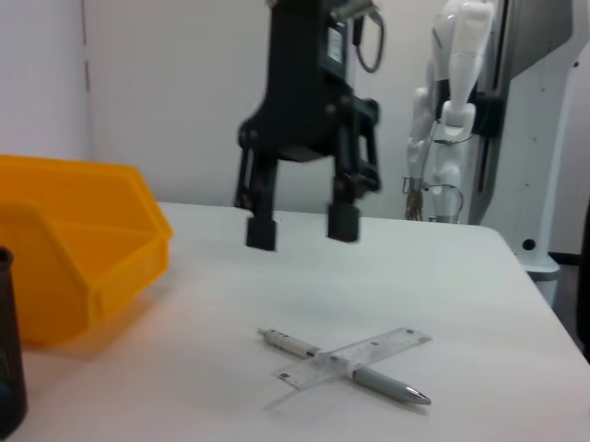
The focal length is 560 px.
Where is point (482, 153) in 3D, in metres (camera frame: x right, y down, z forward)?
(0.669, -0.243, 1.948)

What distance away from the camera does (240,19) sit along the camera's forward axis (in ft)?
2.624

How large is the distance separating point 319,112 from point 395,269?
298 mm

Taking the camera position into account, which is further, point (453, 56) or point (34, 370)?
point (453, 56)

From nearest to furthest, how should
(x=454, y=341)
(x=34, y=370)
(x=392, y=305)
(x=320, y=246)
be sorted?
(x=34, y=370)
(x=454, y=341)
(x=392, y=305)
(x=320, y=246)

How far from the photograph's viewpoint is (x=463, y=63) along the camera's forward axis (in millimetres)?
1751

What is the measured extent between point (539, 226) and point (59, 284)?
1865 millimetres

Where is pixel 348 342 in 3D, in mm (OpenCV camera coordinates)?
(49, 97, 461)

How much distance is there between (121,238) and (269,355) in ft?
0.627

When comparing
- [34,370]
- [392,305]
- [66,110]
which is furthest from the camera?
[66,110]

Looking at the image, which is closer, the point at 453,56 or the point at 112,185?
the point at 112,185

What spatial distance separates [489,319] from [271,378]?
0.729 ft

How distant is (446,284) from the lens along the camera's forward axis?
58.7cm

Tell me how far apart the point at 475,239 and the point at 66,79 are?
0.599m

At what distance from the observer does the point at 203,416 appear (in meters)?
0.361

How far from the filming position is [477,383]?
411 mm

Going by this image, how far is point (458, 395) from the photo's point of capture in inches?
15.52

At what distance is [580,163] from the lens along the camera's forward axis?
2501 millimetres

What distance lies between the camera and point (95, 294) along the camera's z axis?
40.8cm

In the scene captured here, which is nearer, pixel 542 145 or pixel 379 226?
pixel 379 226

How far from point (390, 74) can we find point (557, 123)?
2.618 ft

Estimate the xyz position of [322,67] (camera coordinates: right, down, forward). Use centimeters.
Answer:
(2.2, -10.0, 36.0)

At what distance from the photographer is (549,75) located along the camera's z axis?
71.43 inches
